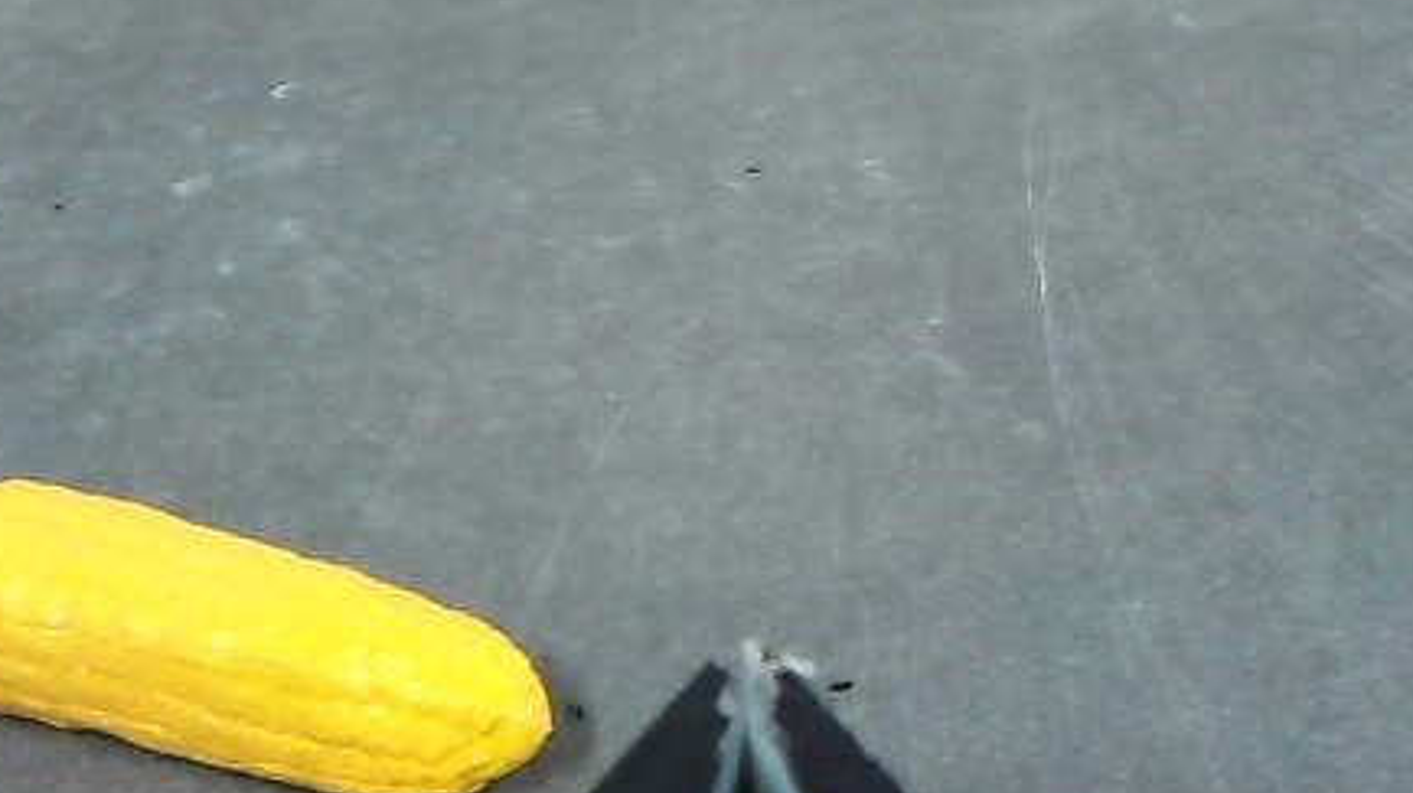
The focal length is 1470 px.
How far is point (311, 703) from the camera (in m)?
0.26
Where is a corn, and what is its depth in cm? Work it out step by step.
Location: (217, 647)
Endpoints: (186, 758), (243, 536)
Apparent span = sqrt((243 - 186)**2 + (758 - 536)**2) = 229 px
Real span ~ 4.2 cm
Distance from the camera = focal length * real span / apparent span = 1470 * 4.2 / 229 = 27.0 cm
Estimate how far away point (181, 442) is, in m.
0.37
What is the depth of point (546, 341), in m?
0.40
